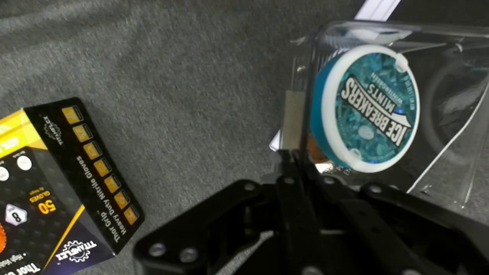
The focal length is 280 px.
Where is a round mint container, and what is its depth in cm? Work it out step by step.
Pixel: (365, 97)
Opposite edges: (359, 171), (372, 44)
Size in pixels = √((372 - 359)² + (171 - 44)²) = 128 px
Real size ≈ 7.1 cm
Distance = focal length · real size / size in pixels = 280 · 7.1 / 128 = 15.5 cm
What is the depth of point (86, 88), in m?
0.250
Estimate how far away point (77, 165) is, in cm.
22.6
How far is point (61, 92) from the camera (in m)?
0.253
